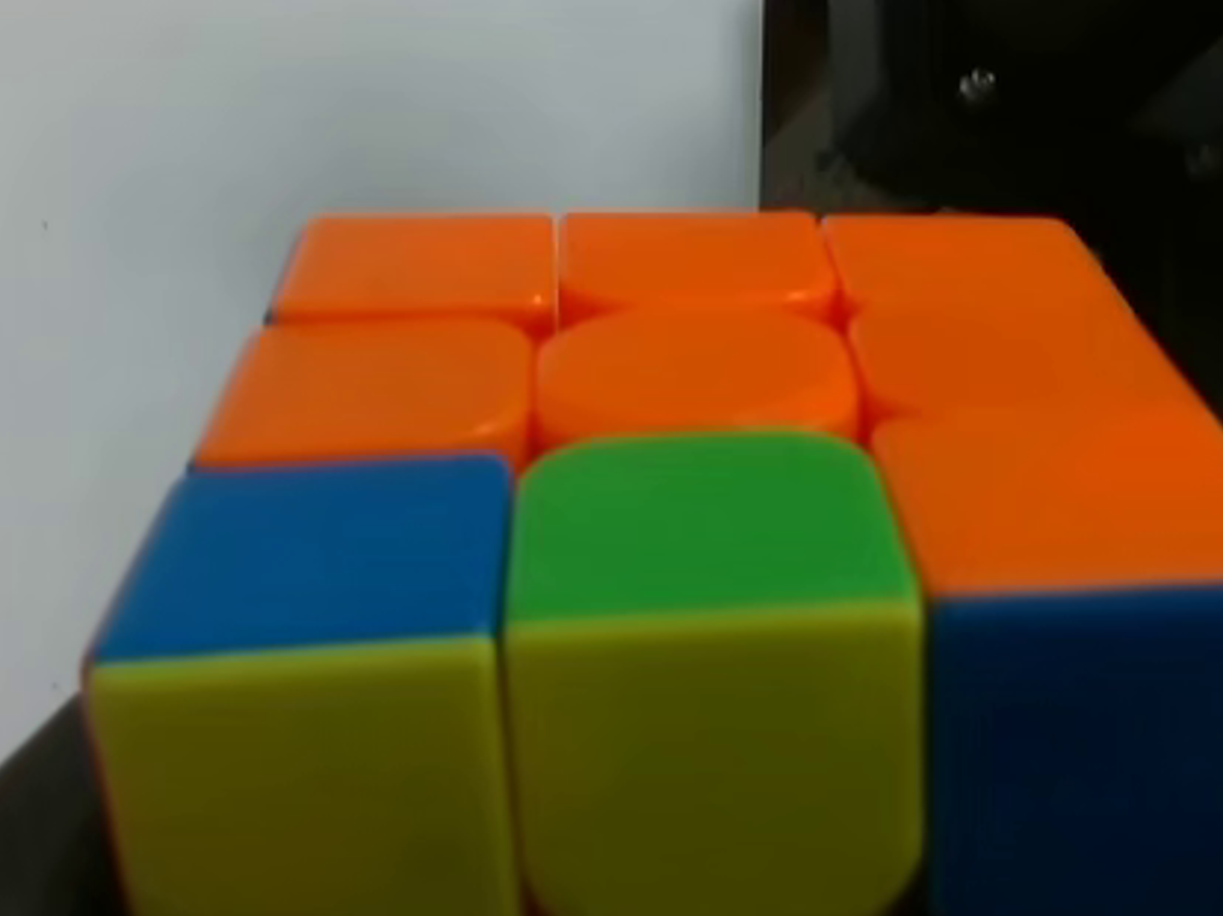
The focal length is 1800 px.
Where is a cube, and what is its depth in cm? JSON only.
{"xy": [713, 607], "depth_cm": 7.8}
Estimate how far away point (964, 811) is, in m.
0.08
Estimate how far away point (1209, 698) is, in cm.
7.9
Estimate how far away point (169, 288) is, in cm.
40.3
